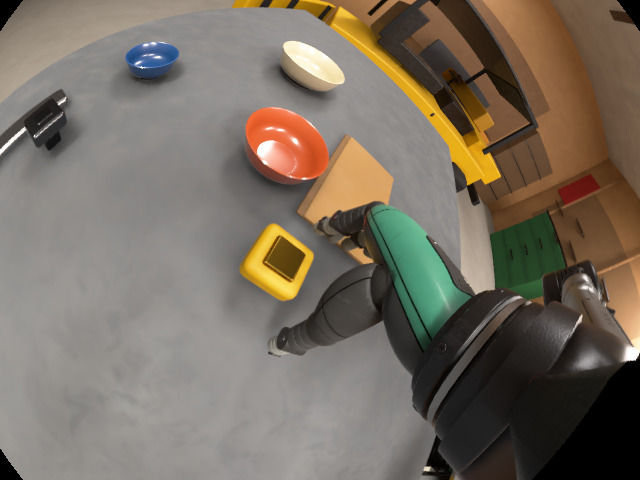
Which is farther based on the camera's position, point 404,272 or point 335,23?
point 335,23

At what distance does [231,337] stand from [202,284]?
2.20 inches

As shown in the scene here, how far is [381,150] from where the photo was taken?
0.467m

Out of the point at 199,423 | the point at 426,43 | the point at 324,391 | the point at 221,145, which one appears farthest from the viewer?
the point at 426,43

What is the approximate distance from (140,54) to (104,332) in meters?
0.359

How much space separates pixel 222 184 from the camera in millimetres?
232

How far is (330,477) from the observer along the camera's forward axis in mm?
176

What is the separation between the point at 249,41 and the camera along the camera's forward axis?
0.348 m

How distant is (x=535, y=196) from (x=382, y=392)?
712.2 centimetres

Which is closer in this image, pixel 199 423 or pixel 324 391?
pixel 199 423

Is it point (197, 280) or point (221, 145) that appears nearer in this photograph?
point (197, 280)

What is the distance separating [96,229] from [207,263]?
0.119 meters

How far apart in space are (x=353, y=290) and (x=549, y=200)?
701.6 cm

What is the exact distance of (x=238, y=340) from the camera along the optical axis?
0.192m

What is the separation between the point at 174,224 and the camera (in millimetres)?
190

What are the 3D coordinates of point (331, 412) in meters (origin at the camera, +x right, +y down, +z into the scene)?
(0.013, 0.201, 0.215)

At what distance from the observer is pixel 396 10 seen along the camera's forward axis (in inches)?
57.50

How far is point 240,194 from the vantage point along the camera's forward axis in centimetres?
24.2

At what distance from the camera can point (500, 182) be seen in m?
4.318

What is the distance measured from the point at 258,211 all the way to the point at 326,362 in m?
0.187

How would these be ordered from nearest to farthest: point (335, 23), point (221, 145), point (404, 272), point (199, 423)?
point (404, 272) → point (199, 423) → point (221, 145) → point (335, 23)

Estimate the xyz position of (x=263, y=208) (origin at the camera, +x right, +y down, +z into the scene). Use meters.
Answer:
(-0.064, -0.036, 0.254)

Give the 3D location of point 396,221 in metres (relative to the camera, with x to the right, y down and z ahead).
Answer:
(0.039, -0.009, 0.113)
